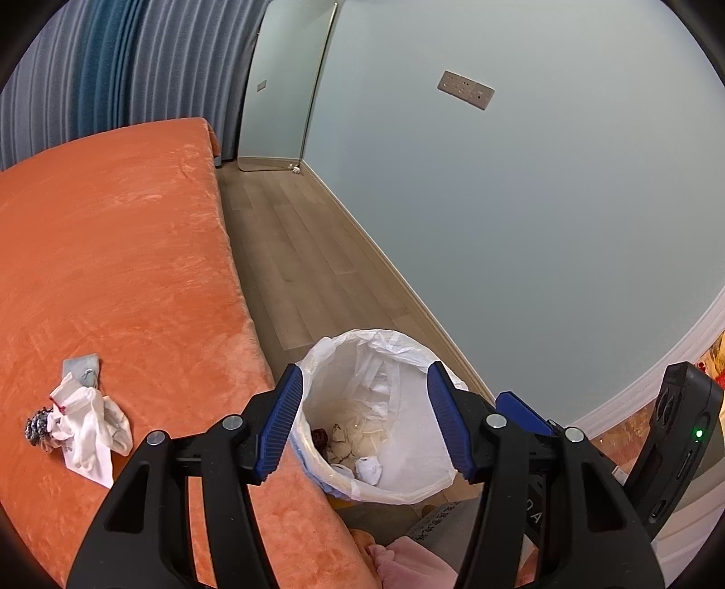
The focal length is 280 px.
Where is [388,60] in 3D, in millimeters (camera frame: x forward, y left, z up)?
(1015, -120, 1158)

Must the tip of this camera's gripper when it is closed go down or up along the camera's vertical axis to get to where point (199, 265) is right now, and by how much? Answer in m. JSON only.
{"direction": "up", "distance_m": 0.085}

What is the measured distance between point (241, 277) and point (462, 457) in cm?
113.3

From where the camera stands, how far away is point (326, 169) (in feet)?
5.412

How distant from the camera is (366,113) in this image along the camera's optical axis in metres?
1.238

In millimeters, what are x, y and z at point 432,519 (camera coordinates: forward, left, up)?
(520, -174, -570)

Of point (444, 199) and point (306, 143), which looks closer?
point (444, 199)

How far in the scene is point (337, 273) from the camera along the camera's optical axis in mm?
1271

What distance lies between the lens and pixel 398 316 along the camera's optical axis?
47.29 inches

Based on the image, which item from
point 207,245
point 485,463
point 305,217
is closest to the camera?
point 485,463

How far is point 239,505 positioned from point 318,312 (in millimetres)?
1044

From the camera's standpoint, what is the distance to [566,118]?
0.533m

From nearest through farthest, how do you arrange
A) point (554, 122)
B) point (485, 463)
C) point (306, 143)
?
point (485, 463) → point (554, 122) → point (306, 143)

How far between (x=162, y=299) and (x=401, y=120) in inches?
45.89

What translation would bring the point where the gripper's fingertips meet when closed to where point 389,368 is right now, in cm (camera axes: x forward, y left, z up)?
(31.4, -4.1, -8.6)

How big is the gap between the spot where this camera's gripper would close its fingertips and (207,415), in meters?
0.261

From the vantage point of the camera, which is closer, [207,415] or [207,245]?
[207,415]

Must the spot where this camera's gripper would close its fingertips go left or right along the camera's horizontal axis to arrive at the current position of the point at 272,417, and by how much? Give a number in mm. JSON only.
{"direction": "left", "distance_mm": 30}

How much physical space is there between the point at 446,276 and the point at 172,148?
1.141m

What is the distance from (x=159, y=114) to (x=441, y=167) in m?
1.702

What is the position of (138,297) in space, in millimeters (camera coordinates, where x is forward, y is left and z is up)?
(337, 358, -6)

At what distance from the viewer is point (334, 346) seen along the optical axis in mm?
372

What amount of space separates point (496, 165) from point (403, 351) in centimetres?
74.3

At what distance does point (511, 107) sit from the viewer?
2.190 ft

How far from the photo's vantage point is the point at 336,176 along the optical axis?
157.6cm

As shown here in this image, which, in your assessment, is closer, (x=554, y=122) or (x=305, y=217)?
(x=554, y=122)

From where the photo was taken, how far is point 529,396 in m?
0.834
